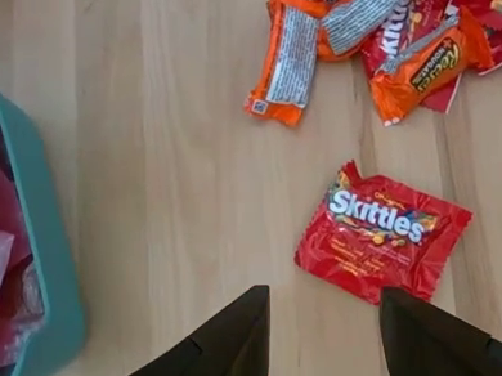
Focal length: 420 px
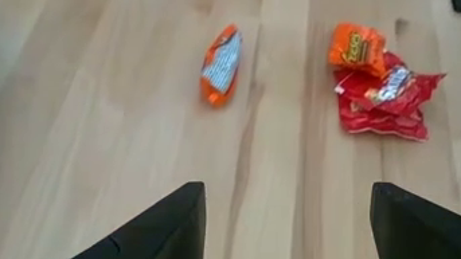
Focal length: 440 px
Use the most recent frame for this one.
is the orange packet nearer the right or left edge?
right

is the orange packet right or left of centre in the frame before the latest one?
right

